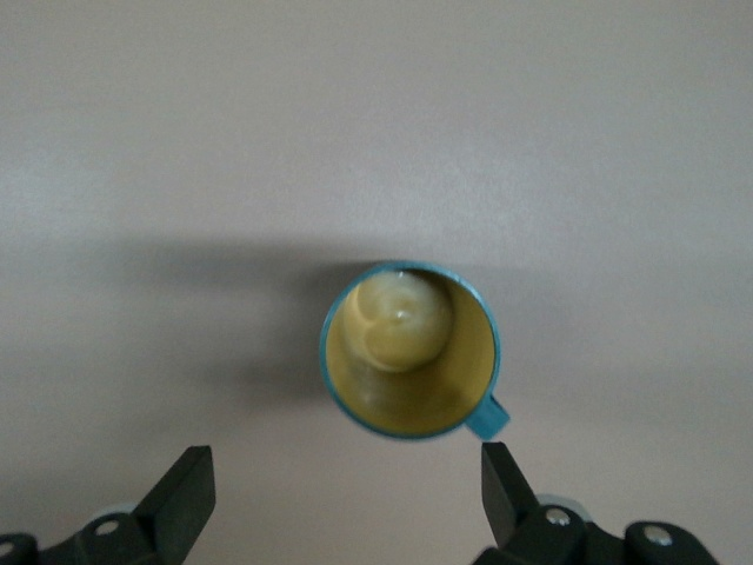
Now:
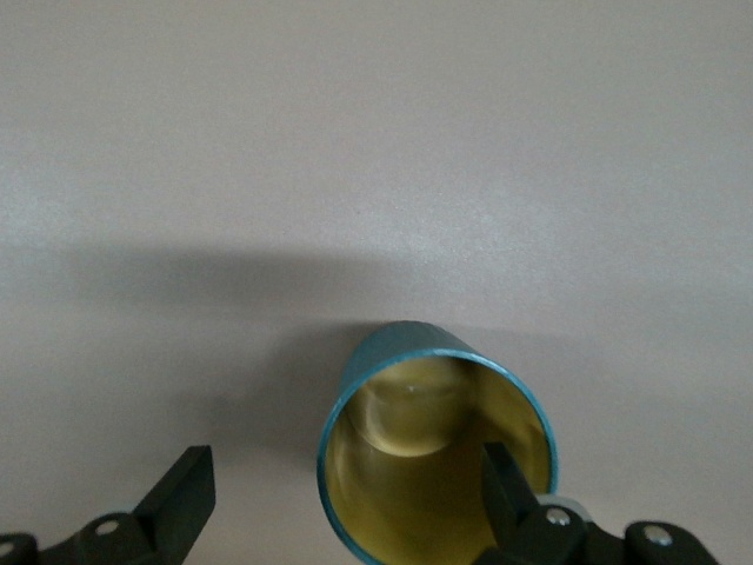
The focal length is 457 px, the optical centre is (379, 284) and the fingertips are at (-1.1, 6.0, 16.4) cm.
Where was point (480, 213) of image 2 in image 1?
[451, 167]
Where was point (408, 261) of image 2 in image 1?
[391, 210]
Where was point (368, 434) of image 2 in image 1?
[366, 358]
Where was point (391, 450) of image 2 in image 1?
[385, 367]
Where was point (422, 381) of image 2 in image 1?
[408, 308]
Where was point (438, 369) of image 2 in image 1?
[420, 296]
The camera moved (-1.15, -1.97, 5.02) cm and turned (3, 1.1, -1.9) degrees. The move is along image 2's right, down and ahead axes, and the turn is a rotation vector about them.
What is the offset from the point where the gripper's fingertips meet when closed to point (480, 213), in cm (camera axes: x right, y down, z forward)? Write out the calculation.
Match in image 1: (451, 167)
Lens distortion: small
With the camera's turn undone = (451, 167) rotated by (-3, -1.1, 1.9) degrees = (445, 195)
Shift in x = 445 - 480 = -35 px
Pixels from centre = 445 - 379 = 66 px
Depth = (focal length × move right - pixels from centre × move ahead) / shift = (457 × (-1.15) - 66 × 5.02) / (-35) = (-525.55 - 331.32) / (-35) = -856.87 / (-35) = 24.5 cm
Right of the camera = (x - centre x) × depth / focal length = (480 - 379) × 24.5 / 457 = 5.4 cm
Down from the camera = (y - centre y) × depth / focal length = (213 - 284) × 24.5 / 457 = -3.8 cm
From the fingertips = (right, down, depth) - fingertips = (5.4, -3.8, 24.5) - (-1.1, 6.0, 16.4) = (6.5, -9.8, 8.1) cm
Between the fingers? no
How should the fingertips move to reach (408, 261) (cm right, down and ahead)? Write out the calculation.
Match in image 1: (391, 210)
Lens distortion: small
With the camera's turn undone = (391, 210) rotated by (-3, -1.1, 1.9) degrees = (384, 235)
Shift in y = 235 - 261 = -26 px
Pixels from centre = 235 - 284 = -49 px
Depth = (focal length × move down - pixels from centre × move ahead) / shift = (457 × (-1.97) - (-49) × 5.02) / (-26) = (-900.29 - (-245.98)) / (-26) = -654.31 / (-26) = 25.2 cm
Right of the camera = (x - centre x) × depth / focal length = (408 - 379) × 25.2 / 457 = 1.6 cm
Down from the camera = (y - centre y) × depth / focal length = (261 - 284) × 25.2 / 457 = -1.3 cm
From the fingertips = (right, down, depth) - fingertips = (1.6, -1.3, 25.2) - (-1.1, 6.0, 16.4) = (2.7, -7.3, 8.8) cm
Between the fingers? no
